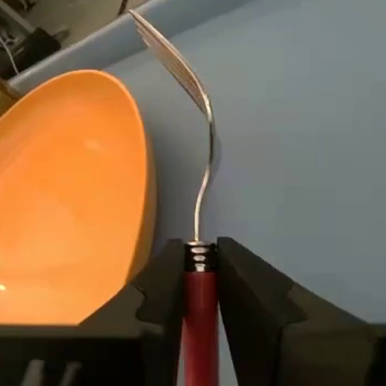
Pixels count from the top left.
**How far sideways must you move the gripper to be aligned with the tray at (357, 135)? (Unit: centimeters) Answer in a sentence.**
The side offset from the fingertips to the tray at (357, 135) works out to 6.2 centimeters right.

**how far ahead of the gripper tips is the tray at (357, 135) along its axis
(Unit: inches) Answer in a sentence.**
Along where the gripper points, the separation between its tips and the tray at (357, 135) is 1.4 inches.

